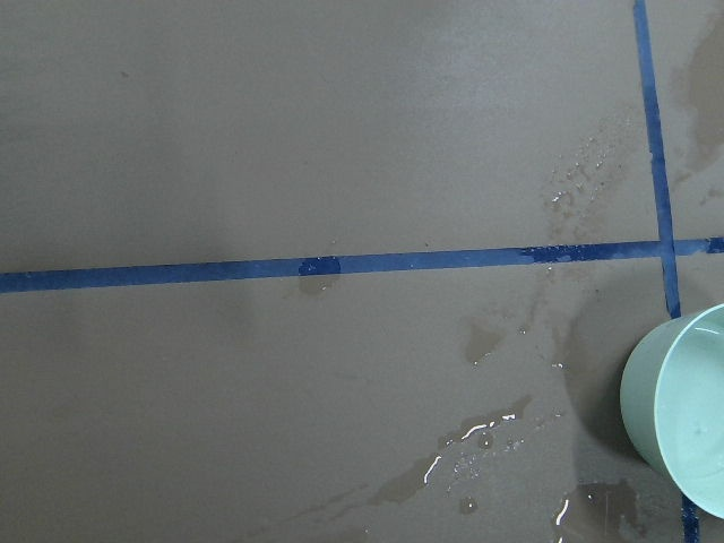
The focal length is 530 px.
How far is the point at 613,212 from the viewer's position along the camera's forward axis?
327 millimetres

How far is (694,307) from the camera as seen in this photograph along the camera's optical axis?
13.10 inches

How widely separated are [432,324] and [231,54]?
18.9 cm

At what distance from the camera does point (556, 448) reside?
31.1 centimetres

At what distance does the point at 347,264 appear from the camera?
297mm

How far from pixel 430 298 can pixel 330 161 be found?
0.318 feet

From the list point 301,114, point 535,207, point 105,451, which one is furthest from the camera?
point 535,207

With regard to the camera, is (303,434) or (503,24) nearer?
(303,434)

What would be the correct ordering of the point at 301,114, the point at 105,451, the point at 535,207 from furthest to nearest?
the point at 535,207 → the point at 301,114 → the point at 105,451

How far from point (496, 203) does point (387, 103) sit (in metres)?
0.087

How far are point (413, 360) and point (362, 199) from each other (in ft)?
0.316

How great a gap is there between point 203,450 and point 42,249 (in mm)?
133

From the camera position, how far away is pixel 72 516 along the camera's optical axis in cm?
26.4

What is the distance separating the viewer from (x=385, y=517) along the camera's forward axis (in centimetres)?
29.1

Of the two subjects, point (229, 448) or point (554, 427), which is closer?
point (229, 448)

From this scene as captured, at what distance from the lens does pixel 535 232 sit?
318 mm

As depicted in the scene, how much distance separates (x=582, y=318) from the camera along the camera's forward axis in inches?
12.56

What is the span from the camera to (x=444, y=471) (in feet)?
0.979

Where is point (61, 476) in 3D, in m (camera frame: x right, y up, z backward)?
(-0.152, -0.102, -0.265)

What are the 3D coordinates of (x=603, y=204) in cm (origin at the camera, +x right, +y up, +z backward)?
(14.9, 4.4, -32.6)

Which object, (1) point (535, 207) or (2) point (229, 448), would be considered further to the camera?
(1) point (535, 207)

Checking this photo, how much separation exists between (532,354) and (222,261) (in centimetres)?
18.7

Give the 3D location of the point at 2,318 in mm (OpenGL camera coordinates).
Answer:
(-182, -22, -265)
